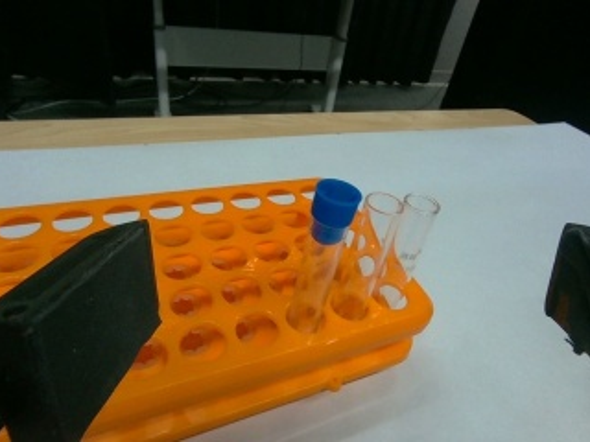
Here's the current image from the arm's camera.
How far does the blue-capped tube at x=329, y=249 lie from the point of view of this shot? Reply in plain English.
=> I'd estimate 0.146 meters.
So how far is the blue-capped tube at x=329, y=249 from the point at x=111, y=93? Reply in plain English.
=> Best guess: 1.606 meters.
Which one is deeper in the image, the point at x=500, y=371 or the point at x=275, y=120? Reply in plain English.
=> That would be the point at x=275, y=120.
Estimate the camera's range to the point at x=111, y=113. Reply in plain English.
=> The camera is 1.760 meters from the point at x=111, y=113.
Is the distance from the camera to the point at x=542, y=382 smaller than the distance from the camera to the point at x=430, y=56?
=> yes
